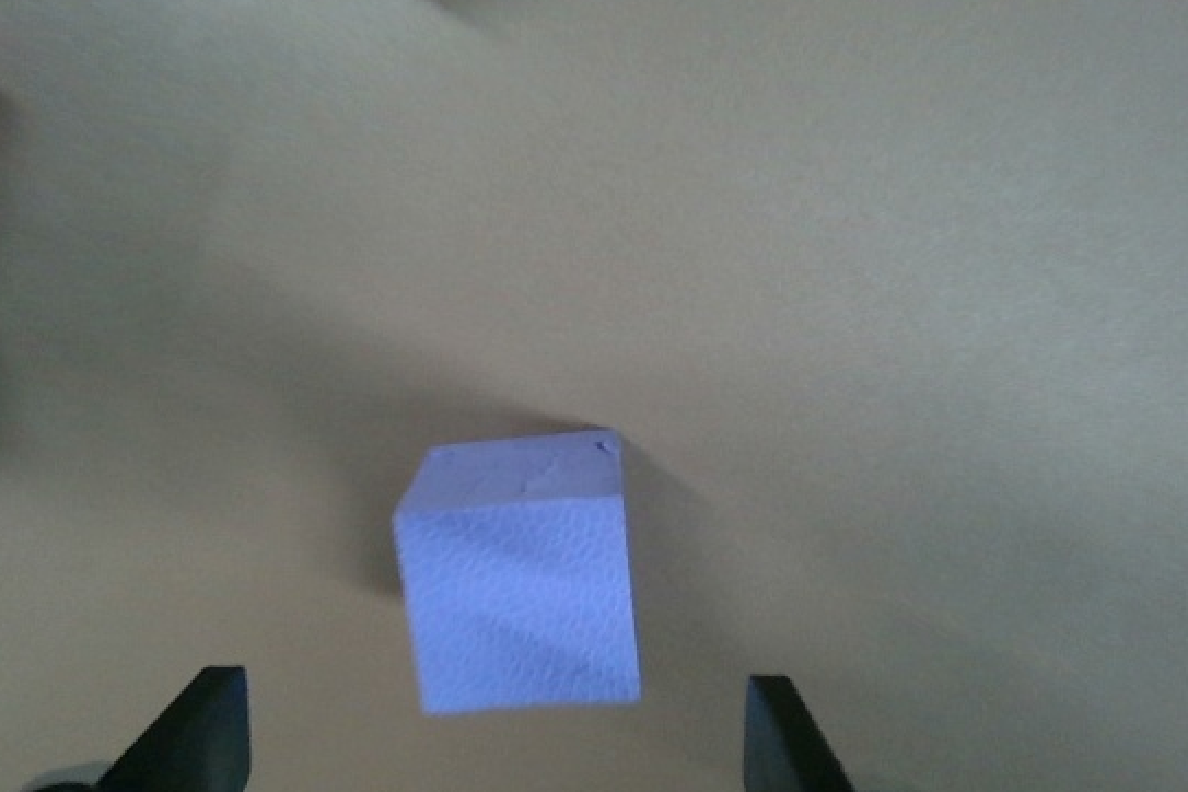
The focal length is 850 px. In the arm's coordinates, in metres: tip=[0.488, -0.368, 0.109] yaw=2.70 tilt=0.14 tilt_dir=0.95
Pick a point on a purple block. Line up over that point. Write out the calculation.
Purple block: at (519, 572)
Spot straight below the gripper: (515, 597)
Gap right in the picture ≈ 0.001 m
Gap up in the picture ≈ 0.006 m
Picture right, in the arm's axes = (cos(yaw), sin(yaw)) = (cos(2.70), sin(2.70)) = (-0.904, 0.427)
Picture up, in the arm's axes = (-sin(yaw), cos(yaw)) = (-0.427, -0.904)
Move = gap right · picture right + gap up · picture up = 0.001 · (-0.904, 0.427) + 0.006 · (-0.427, -0.904) = (-0.003, -0.005) m
New position = tip + move = (0.488, -0.368) + (-0.003, -0.005) = (0.485, -0.373) m
Length of the move = √((-0.003)² + (-0.005)²) = 0.006 m
Lined up already (within 0.02 m)? 0.006 < 0.02, so yes
